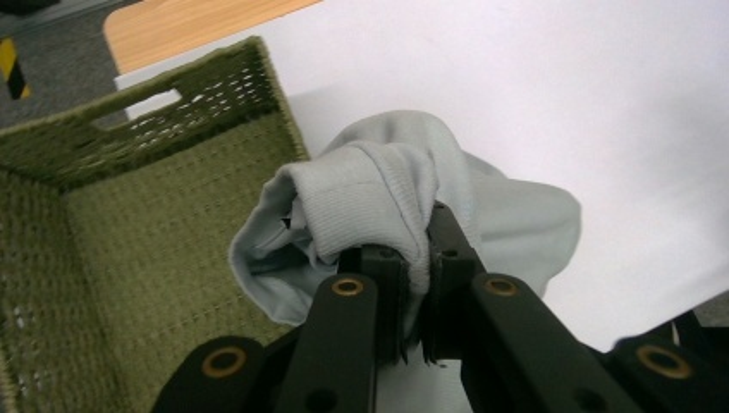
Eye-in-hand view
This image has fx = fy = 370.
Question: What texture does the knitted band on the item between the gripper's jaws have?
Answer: It has fine, ribbed lines.

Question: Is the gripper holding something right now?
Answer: Yes, it is.

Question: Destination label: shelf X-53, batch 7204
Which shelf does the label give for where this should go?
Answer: Shelf X-53

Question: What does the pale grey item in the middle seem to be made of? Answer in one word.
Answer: Fabric

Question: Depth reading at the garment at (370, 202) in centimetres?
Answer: 9.4

